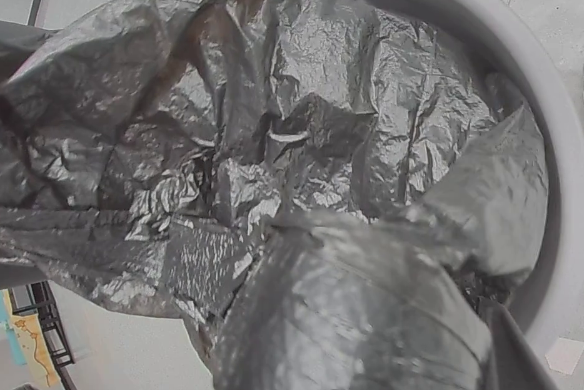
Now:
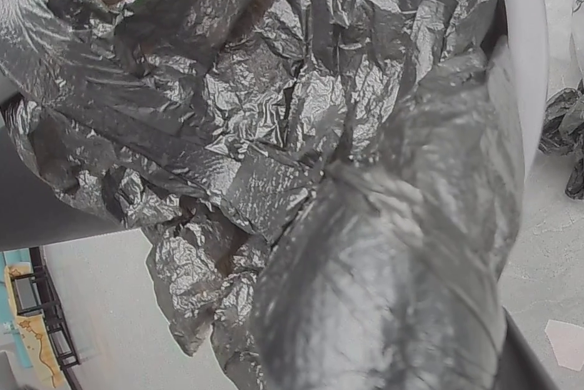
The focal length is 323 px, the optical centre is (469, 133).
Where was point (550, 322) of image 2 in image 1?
[551, 352]
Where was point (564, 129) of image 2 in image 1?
hidden
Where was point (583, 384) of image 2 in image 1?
out of view
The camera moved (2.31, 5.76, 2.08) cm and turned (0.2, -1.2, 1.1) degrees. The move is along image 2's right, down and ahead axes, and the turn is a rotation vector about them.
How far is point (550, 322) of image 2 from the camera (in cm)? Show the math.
Same point in image 1: (551, 352)
Lens distortion: too large to triangulate
Estimated depth ≈ 31.1 cm
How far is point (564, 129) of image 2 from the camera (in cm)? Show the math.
Same point in image 1: hidden, so can't triangulate
Estimated depth ≈ 25.7 cm
